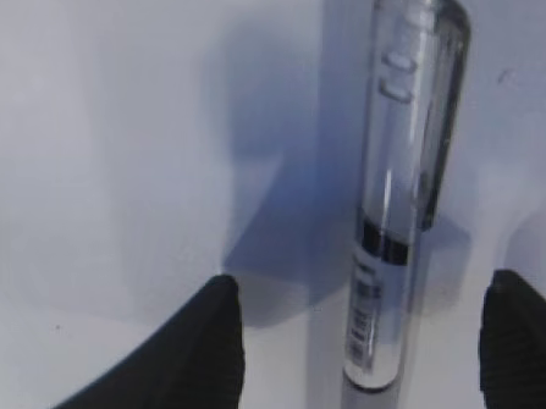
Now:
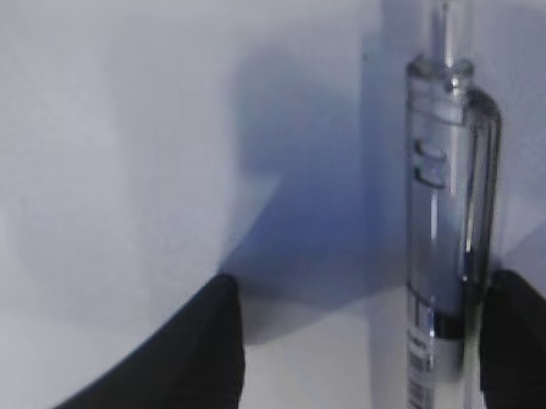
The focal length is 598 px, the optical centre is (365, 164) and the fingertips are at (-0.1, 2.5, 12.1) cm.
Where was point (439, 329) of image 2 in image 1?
[387, 253]
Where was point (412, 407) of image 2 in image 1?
[353, 337]
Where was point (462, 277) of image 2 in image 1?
[415, 200]
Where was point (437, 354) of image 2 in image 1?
[383, 280]
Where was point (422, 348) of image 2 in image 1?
[369, 275]
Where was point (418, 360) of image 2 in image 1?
[364, 288]
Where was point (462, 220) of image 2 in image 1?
[421, 139]
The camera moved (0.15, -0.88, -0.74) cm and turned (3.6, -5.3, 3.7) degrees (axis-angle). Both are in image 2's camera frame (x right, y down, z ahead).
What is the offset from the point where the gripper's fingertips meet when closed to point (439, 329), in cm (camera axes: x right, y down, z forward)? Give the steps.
Match in image 1: (387, 253)
Lens distortion: small
Corrected for the turn = (387, 253) rotated by (-3.6, 5.3, -3.7) degrees = (450, 289)
Shift in y = 289 - 329 = -40 px
Pixels from centre = 289 - 164 = 125 px
Depth = (focal length * move down - pixels from centre * move ahead) / shift = (598 * (-0.88) - 125 * (-0.74)) / (-40) = (-526.24 - (-92.5)) / (-40) = -433.74 / (-40) = 10.8 cm
Right of the camera = (x - centre x) * depth / focal length = (439 - 365) * 10.8 / 598 = 1.3 cm
Down from the camera = (y - centre y) * depth / focal length = (329 - 164) * 10.8 / 598 = 3.0 cm
From the fingertips = (right, down, depth) - fingertips = (1.3, 3.0, 10.8) - (-0.1, 2.5, 12.1) = (1.4, 0.5, -1.3) cm
Between the fingers? yes
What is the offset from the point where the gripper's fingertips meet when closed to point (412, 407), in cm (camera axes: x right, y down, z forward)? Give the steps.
Match in image 1: (353, 337)
Lens distortion: small
Corrected for the turn = (353, 337) rotated by (-3.6, 5.3, -3.7) degrees = (421, 378)
Shift in y = 378 - 407 = -29 px
Pixels from centre = 378 - 164 = 214 px
Depth = (focal length * move down - pixels from centre * move ahead) / shift = (598 * (-0.88) - 214 * (-0.74)) / (-29) = (-526.24 - (-158.36)) / (-29) = -367.88 / (-29) = 12.7 cm
Right of the camera = (x - centre x) * depth / focal length = (412 - 365) * 12.7 / 598 = 1.0 cm
Down from the camera = (y - centre y) * depth / focal length = (407 - 164) * 12.7 / 598 = 5.2 cm
From the fingertips = (right, down, depth) - fingertips = (1.0, 5.2, 12.7) - (-0.1, 2.5, 12.1) = (1.1, 2.7, 0.6) cm
Between the fingers? no
